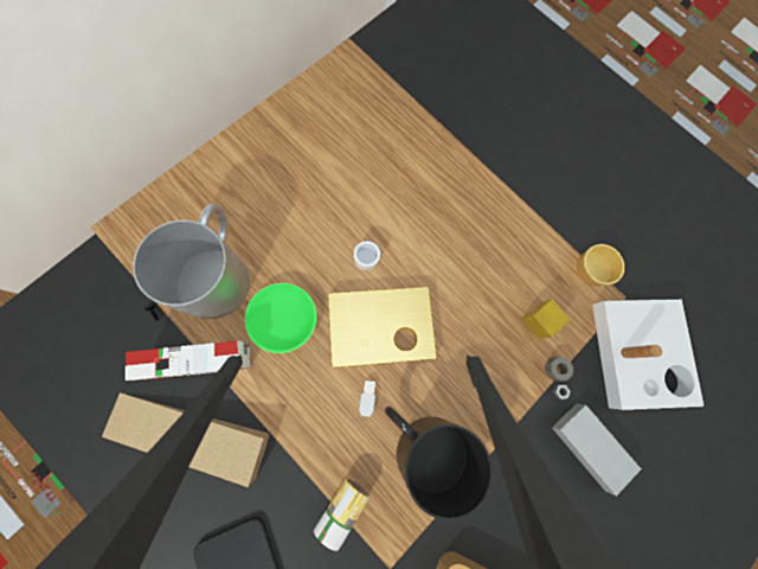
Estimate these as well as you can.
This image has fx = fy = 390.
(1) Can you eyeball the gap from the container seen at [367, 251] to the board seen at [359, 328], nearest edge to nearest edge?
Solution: 3 centimetres
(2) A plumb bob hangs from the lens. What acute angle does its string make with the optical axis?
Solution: 14°
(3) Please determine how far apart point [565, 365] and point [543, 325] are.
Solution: 6 centimetres
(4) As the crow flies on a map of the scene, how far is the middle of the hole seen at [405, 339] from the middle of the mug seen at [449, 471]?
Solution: 14 centimetres
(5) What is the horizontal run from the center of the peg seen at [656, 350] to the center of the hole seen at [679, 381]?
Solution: 7 centimetres
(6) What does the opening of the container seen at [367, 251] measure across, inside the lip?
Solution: 3 centimetres
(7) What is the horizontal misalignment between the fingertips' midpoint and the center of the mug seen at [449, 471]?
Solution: 14 centimetres
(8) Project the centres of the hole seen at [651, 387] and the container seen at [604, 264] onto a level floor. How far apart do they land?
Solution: 16 centimetres
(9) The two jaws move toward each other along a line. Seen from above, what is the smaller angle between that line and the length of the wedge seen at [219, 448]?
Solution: 15°
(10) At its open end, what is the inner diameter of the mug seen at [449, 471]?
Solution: 8 centimetres
